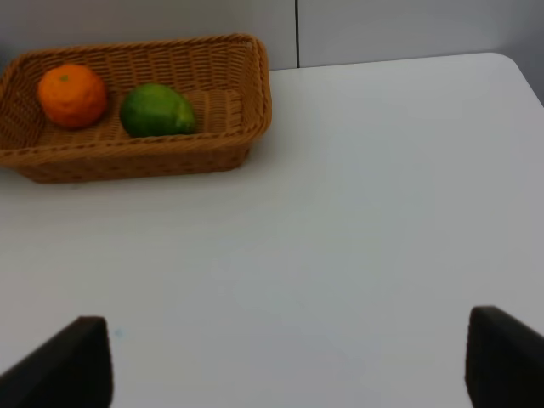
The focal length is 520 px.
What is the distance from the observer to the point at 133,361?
416mm

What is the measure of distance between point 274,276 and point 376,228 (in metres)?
0.113

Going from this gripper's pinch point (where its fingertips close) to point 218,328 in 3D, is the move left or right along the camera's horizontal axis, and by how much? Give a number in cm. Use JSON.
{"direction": "left", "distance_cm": 4.8}

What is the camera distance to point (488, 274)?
46.0 cm

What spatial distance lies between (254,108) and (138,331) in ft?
0.898

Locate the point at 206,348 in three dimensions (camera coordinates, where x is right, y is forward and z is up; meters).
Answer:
(-0.055, 0.422, -0.116)

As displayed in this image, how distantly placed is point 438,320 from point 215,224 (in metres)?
0.224

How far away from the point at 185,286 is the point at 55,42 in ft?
1.289

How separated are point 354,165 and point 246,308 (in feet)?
0.695

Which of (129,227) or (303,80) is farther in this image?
(303,80)

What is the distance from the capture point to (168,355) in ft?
1.374

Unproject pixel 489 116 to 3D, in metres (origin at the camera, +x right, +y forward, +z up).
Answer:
(0.254, 0.616, 0.105)

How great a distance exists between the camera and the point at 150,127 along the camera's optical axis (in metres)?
0.550

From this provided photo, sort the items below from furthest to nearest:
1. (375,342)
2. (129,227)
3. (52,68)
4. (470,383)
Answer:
(52,68) > (129,227) > (375,342) > (470,383)

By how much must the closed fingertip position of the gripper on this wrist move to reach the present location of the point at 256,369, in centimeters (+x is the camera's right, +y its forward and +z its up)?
(-1.6, 28.7, -9.9)

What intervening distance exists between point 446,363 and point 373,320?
6.4 centimetres

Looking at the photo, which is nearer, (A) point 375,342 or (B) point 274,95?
(A) point 375,342

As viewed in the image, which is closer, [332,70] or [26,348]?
[26,348]

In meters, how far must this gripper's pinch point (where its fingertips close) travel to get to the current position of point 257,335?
0.318

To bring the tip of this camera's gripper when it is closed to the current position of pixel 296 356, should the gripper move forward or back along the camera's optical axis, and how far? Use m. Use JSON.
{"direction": "forward", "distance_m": 0.293}

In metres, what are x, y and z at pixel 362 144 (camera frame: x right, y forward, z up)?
(0.101, 0.590, 0.069)

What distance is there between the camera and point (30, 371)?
0.300 ft

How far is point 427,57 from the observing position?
709 millimetres

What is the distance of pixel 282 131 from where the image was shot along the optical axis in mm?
613

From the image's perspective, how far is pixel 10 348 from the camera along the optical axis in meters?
0.430

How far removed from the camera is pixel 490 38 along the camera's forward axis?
694mm

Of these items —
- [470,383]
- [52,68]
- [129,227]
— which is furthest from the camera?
[52,68]
